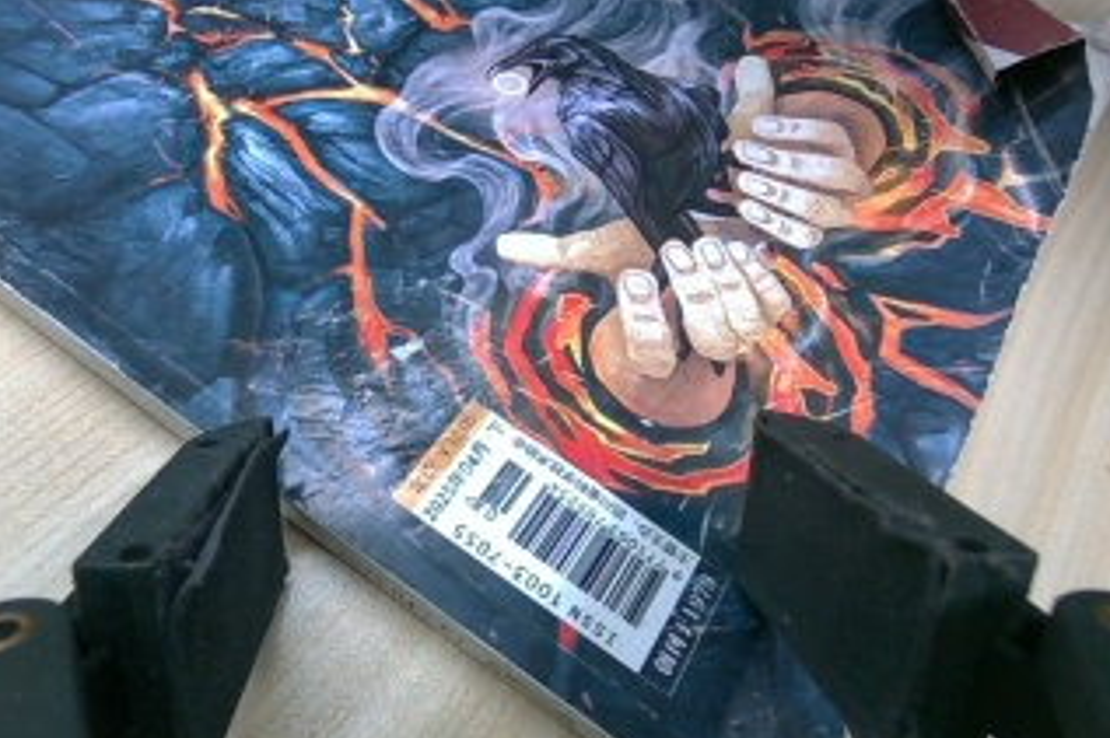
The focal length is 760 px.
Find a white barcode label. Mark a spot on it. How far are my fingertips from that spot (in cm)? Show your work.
Where the fingertips would meet: pixel (520, 463), depth ≈ 11.4 cm
White barcode label: pixel (562, 533), depth ≈ 9.6 cm
Ahead = object depth − fingertip depth = 9.6 − 11.4 = -1.8 cm
Right of the fingertips ≈ 0.4 cm
Down from the fingertips ≈ 0.8 cm
Distance = √(ahead² + right² + down²) = √((-1.8)² + 0.4² + 0.8²) = 2.0 cm
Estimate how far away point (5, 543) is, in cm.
10.3
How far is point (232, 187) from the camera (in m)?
0.12
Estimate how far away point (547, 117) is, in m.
0.14
